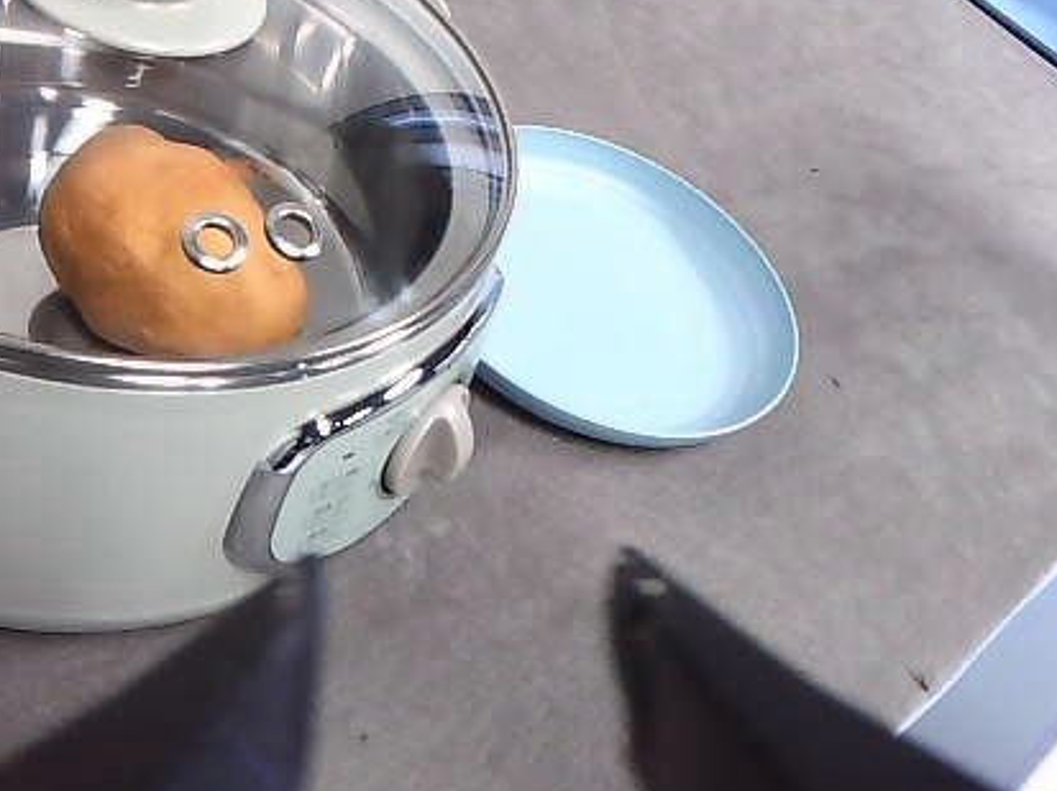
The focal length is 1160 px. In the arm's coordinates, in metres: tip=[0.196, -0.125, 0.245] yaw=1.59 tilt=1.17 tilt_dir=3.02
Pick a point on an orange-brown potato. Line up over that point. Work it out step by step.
Orange-brown potato: pixel (170, 241)
Going straight down, the gripper lands: below the picture
Offset right in the picture ≈ -0.051 m
Offset up in the picture ≈ 0.190 m
Picture right, in the arm's axes = (cos(yaw), sin(yaw)) = (cos(1.59), sin(1.59)) = (-0.019, 1.000)
Picture up, in the arm's axes = (-sin(yaw), cos(yaw)) = (-1.000, -0.019)
Move = offset right × picture right + offset up × picture up = -0.051 × (-0.019, 1.000) + 0.190 × (-1.000, -0.019) = (-0.189, -0.055) m
Goal = tip + move = (0.196, -0.125) + (-0.189, -0.055) = (0.007, -0.180) m
Distance to move = √((-0.189)² + (-0.055)²) = 0.197 m
Lined up already (within 0.02 m)? 0.197 ≥ 0.02, so no
